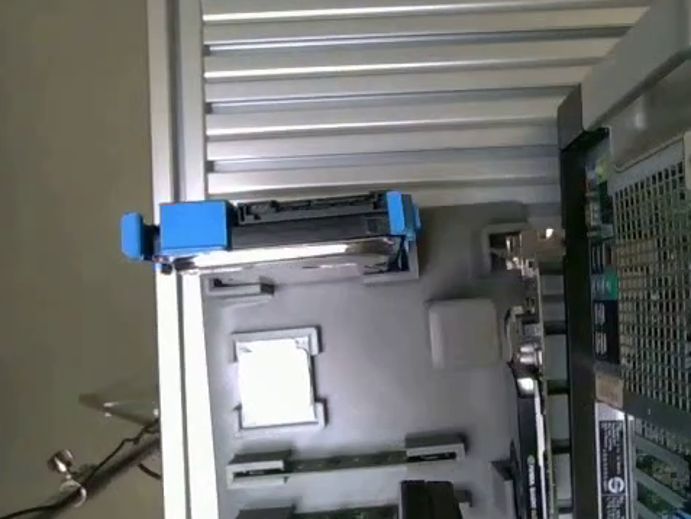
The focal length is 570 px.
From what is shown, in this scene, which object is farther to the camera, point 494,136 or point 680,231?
point 494,136

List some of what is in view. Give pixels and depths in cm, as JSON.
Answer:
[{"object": "grey parts tray", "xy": [370, 290], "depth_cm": 37.2}, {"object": "open computer case", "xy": [674, 232], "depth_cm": 25.0}, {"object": "ram", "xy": [339, 518], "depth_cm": 35.1}]

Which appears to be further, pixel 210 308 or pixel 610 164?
pixel 210 308

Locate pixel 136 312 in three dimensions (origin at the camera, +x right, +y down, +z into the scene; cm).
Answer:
(-44.8, 11.5, 125.3)

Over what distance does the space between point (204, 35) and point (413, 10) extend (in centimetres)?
14.4

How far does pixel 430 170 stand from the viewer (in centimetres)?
38.3

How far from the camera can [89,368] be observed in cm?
125.1

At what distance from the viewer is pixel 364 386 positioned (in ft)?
1.21

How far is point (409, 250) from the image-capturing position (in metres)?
0.33

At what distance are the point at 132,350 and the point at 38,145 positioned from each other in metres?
0.50

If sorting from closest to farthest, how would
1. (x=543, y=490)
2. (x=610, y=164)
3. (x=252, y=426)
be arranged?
(x=543, y=490), (x=610, y=164), (x=252, y=426)

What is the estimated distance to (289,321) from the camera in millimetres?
374

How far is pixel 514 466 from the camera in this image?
31.0cm

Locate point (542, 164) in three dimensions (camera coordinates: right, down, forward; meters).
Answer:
(0.133, -0.064, 0.379)

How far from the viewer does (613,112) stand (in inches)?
11.60

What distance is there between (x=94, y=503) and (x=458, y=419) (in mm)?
1120

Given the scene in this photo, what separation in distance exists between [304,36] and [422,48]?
0.08 meters

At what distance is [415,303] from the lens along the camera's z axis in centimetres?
37.0
